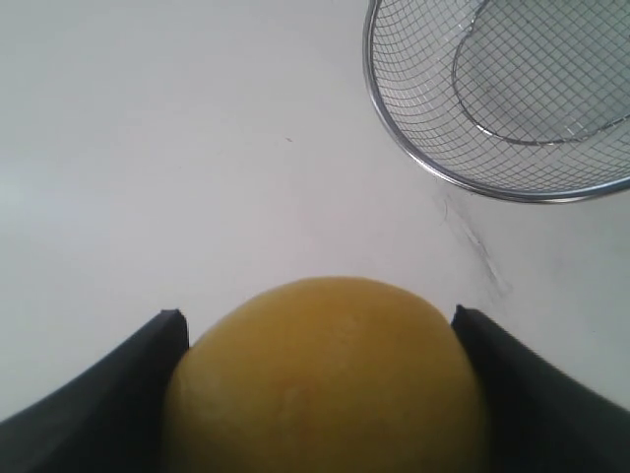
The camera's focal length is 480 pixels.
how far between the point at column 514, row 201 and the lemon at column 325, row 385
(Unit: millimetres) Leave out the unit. 198
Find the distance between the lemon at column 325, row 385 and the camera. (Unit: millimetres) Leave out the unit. 80
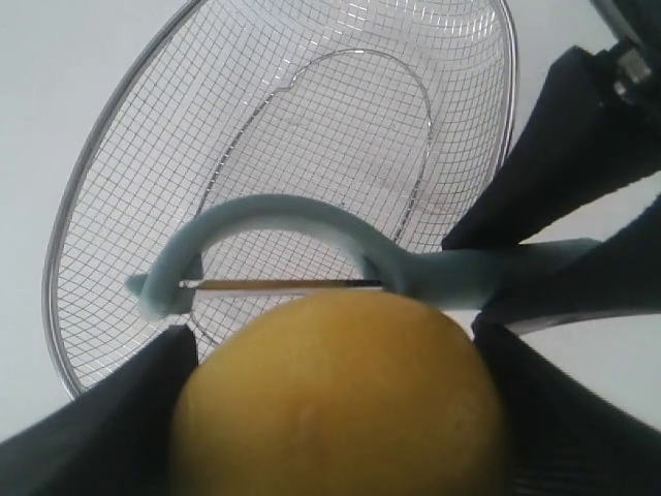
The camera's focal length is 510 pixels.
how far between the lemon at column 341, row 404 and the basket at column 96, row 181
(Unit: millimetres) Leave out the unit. 252
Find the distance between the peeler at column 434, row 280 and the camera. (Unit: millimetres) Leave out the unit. 129
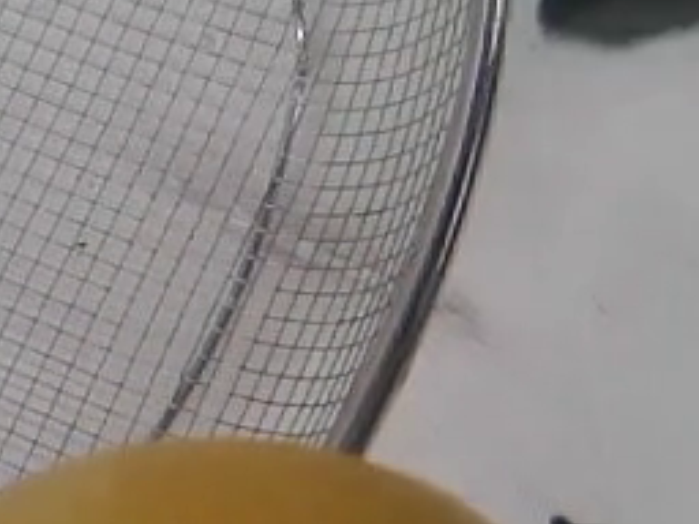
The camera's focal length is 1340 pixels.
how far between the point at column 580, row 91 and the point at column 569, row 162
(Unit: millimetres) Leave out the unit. 18
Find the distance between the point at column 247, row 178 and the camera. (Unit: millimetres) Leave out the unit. 312
